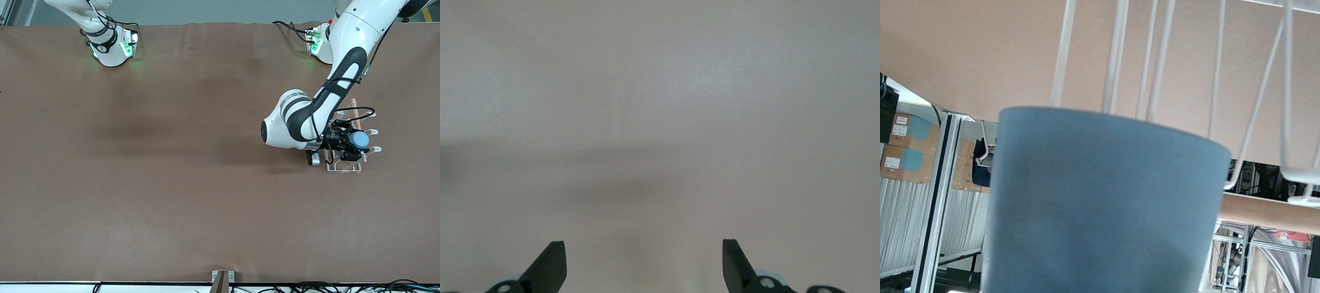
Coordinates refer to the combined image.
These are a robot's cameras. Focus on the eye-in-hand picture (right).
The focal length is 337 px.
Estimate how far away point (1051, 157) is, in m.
0.083
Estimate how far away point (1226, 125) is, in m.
0.592
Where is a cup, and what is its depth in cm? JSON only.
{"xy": [1100, 254], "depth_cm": 8.3}
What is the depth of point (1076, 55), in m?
0.414
